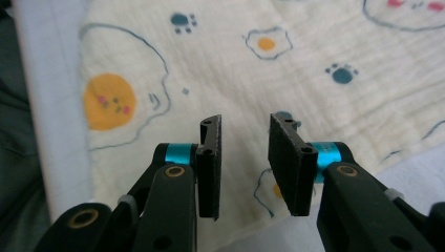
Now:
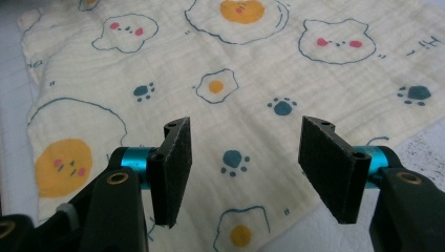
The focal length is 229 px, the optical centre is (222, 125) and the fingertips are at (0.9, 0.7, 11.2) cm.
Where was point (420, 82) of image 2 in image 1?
out of view
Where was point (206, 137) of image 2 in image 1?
[257, 90]
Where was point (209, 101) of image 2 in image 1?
[259, 56]
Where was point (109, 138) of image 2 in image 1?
[150, 76]
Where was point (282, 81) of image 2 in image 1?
[343, 46]
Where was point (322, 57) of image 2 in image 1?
[393, 20]
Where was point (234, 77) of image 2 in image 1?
[287, 36]
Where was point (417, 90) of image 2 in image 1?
out of view
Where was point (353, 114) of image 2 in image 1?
[422, 91]
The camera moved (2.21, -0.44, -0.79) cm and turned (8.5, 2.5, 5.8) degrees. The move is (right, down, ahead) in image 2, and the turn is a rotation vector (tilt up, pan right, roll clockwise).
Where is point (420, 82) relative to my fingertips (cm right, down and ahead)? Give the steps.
Match in image 1: out of view, so can't triangulate
Depth ~ 14.4 cm
Right of the camera ~ 12.6 cm
Down from the camera ~ -2.8 cm
From the fingertips = (right, down, depth) - fingertips = (12.6, -2.8, 14.4) - (0.9, 0.7, 11.2) = (11.7, -3.5, 3.2) cm
Would the fingertips close on that exact spot? no
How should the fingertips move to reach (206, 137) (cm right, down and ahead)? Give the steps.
Match in image 1: (257, 90)
Lens distortion: small
Corrected for the turn = (257, 90) rotated by (-8.5, -2.5, -5.8) degrees = (245, 122)
Shift in x = 245 - 206 = 39 px
Pixels from centre = 245 - 222 = 23 px
Depth = (focal length * move right - pixels from centre * move ahead) / shift = (229 * 2.21 - 23 * (-0.79)) / 39 = (506.09 - (-18.17)) / 39 = 524.26 / 39 = 13.4 cm
Right of the camera = (x - centre x) * depth / focal length = (206 - 222) * 13.4 / 229 = -0.9 cm
Down from the camera = (y - centre y) * depth / focal length = (137 - 125) * 13.4 / 229 = 0.7 cm
From the fingertips = (right, down, depth) - fingertips = (-0.9, 0.7, 13.4) - (0.9, 0.7, 11.2) = (-1.8, 0.0, 2.2) cm
Would the fingertips close on that exact spot? no
